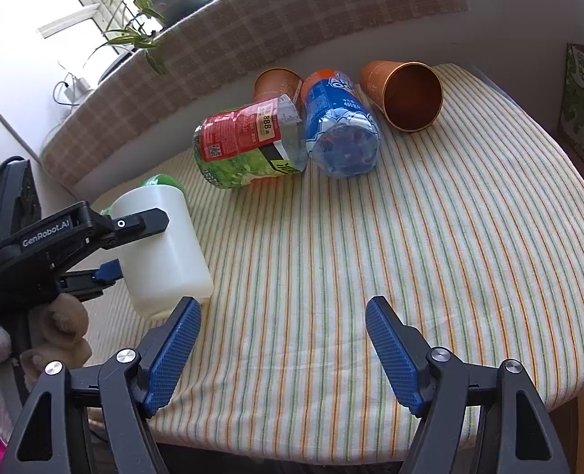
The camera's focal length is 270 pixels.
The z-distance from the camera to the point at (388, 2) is 265 mm.
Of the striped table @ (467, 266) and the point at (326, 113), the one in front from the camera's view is the striped table @ (467, 266).
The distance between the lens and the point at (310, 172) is 270 mm.
